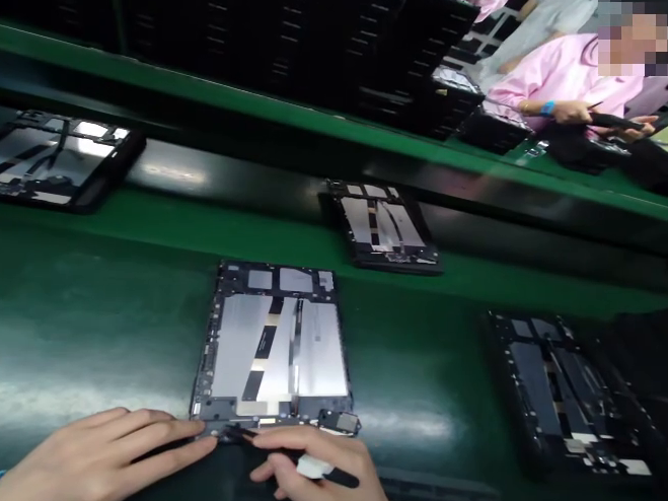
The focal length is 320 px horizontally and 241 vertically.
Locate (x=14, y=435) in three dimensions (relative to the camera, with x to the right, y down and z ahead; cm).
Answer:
(-25.6, 19.6, 22.3)

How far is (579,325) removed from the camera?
1.787 ft

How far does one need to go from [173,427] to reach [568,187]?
1364mm

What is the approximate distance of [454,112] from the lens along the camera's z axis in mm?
915

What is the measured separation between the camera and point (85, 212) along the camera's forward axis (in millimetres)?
384

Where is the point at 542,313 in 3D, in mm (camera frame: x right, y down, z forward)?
(327, 133, 542)

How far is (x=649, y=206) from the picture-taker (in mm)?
1252

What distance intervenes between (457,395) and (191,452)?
29.9 cm

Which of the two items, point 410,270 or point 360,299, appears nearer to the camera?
point 360,299

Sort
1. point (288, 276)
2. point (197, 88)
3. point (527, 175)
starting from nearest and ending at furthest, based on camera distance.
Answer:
point (288, 276) < point (197, 88) < point (527, 175)

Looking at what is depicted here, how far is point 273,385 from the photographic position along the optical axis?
0.301 meters

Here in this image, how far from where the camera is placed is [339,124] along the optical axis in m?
0.859

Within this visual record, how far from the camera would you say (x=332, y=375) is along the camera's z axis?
1.085 ft

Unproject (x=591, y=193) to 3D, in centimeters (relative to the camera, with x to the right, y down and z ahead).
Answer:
(84.7, -24.8, 118.1)

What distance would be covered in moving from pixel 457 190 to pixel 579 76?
2.137ft

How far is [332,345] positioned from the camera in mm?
356

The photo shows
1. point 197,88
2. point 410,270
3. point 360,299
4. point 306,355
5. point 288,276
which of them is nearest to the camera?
point 306,355

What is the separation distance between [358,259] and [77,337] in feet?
1.189

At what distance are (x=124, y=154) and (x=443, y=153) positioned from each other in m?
0.826

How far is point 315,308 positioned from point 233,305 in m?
0.097

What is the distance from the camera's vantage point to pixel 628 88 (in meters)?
1.245

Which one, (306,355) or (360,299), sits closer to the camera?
(306,355)

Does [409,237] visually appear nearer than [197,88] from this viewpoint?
Yes
